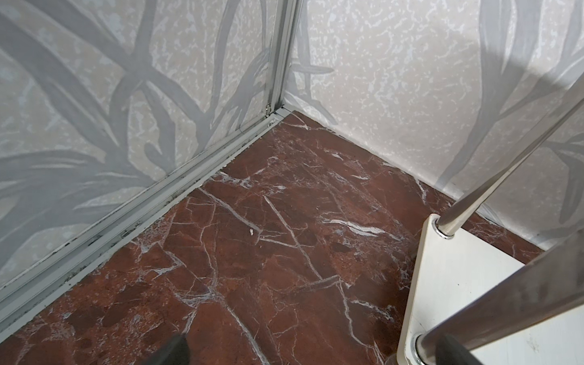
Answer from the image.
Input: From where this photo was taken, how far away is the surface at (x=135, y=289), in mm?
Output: ~283 mm
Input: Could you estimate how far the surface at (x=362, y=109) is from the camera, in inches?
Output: ~21.4 in
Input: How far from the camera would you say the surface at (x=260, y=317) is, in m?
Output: ~0.286 m
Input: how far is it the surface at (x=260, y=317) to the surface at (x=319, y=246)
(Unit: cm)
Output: ~11.6 cm
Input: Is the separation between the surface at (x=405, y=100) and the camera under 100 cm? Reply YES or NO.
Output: YES
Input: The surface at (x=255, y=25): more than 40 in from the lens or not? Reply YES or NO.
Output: NO
